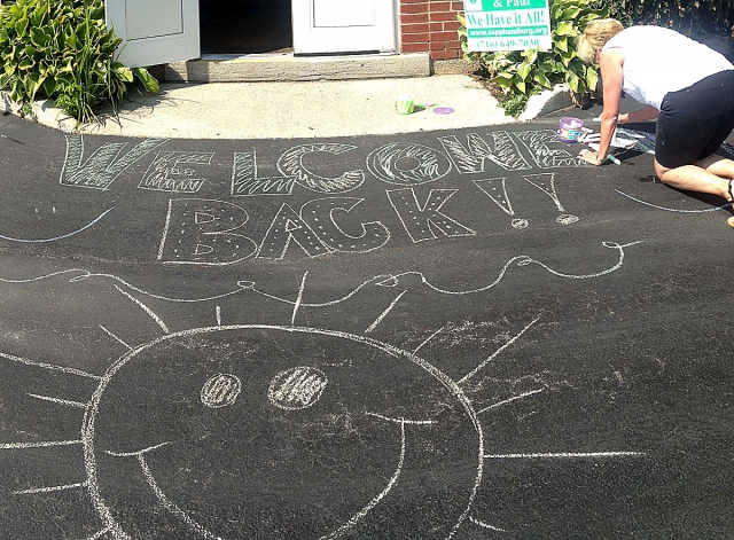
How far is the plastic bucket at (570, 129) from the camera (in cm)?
633.2
